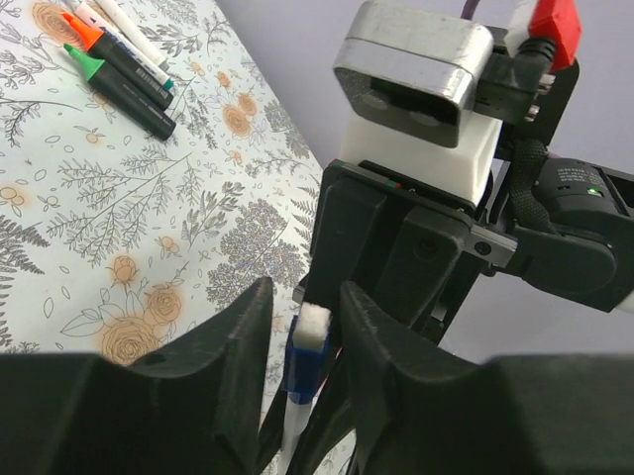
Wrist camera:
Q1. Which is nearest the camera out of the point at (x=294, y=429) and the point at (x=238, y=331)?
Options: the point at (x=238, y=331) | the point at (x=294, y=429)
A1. the point at (x=238, y=331)

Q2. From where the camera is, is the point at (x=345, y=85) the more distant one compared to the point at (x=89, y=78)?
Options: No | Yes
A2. No

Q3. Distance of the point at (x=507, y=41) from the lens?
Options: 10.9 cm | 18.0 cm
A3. 10.9 cm

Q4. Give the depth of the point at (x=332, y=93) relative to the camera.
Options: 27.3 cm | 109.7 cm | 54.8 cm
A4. 54.8 cm

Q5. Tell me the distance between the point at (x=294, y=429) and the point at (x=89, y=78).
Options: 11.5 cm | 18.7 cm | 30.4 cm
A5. 30.4 cm

